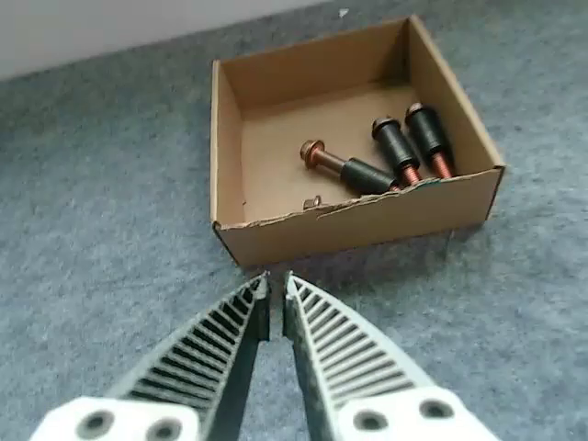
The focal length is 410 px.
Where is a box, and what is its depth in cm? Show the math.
Position in the image: (358, 225)
Endpoints: (210, 164), (477, 114)
Apparent size = sqrt((477 - 210)^2 + (164 - 114)^2) = 272 px
True size ≈ 15.1 cm
Depth = focal length * true size / apparent size = 410 * 15.1 / 272 = 22.8 cm
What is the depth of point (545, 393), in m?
0.19
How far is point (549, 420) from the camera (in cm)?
17.9
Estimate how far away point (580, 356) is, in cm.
19.1
